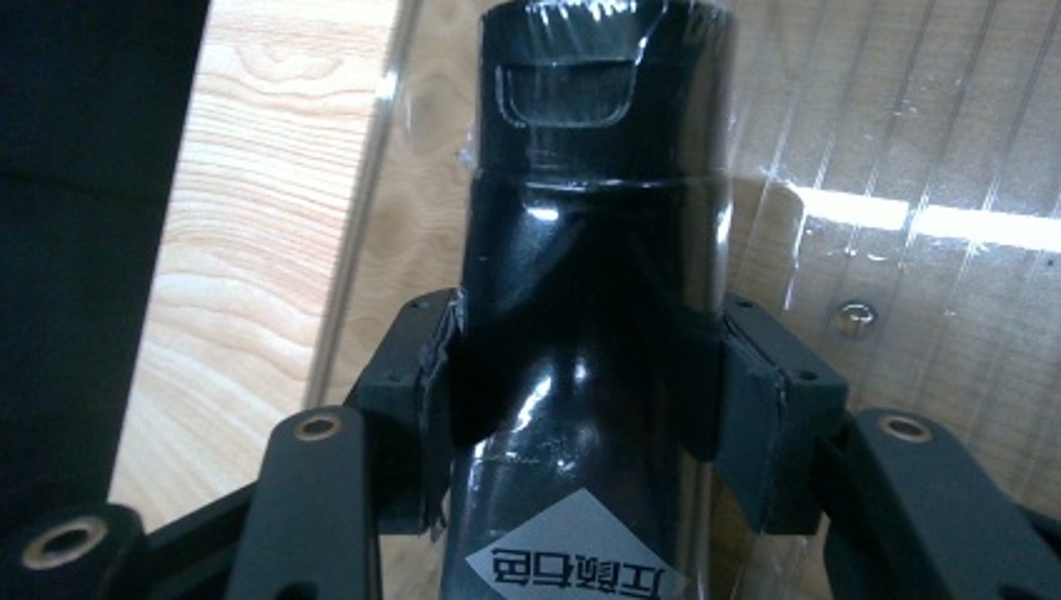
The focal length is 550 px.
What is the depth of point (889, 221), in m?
0.117
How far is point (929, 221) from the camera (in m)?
0.113
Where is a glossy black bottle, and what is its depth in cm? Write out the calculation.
Position in the image: (586, 346)
Opposite edges: (462, 293), (719, 310)
Size in the image = √((719 − 462)² + (310 − 293)²) = 258 px
Physical size ≈ 3.9 cm
Depth = focal length × physical size ÷ size in the image = 550 × 3.9 ÷ 258 = 8.3 cm
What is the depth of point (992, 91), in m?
0.108
